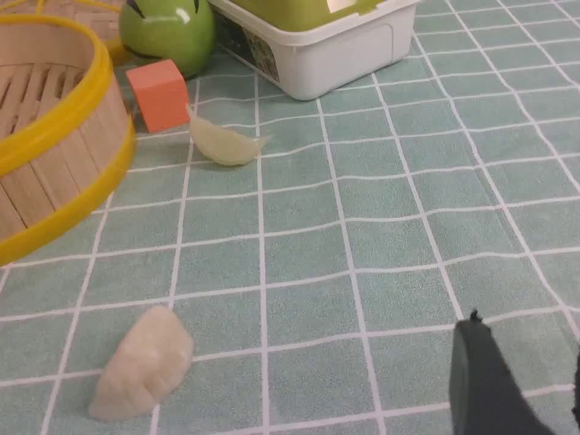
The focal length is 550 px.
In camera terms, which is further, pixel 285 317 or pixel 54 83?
pixel 54 83

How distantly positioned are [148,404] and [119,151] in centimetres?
18.1

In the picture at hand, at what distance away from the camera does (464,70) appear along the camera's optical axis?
43.4 cm

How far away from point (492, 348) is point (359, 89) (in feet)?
1.164

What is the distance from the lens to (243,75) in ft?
1.500

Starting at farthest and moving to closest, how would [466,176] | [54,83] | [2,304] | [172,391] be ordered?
[54,83] → [466,176] → [2,304] → [172,391]

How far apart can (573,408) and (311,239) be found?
15.2cm

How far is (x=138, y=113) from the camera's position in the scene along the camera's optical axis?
429 millimetres

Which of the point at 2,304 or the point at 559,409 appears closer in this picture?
the point at 559,409

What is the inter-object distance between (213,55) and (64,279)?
10.16 inches

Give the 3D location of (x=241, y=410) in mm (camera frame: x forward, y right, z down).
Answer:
(236, -21, 83)

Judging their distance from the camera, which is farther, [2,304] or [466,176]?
[466,176]

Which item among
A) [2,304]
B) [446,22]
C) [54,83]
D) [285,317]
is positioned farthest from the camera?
[446,22]

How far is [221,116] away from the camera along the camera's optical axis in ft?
1.360

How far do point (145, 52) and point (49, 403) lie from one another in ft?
0.877

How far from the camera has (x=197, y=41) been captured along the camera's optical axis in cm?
42.4

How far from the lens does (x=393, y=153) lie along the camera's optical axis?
362 millimetres

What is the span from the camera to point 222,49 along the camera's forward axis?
483 millimetres

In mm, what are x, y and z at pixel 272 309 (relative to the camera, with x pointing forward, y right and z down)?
(275, -9, 46)

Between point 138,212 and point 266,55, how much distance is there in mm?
156

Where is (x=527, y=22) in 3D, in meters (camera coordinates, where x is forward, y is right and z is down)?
(0.486, 0.212, -0.174)

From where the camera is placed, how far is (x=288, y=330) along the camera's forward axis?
0.264 m

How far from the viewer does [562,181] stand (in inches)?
12.74
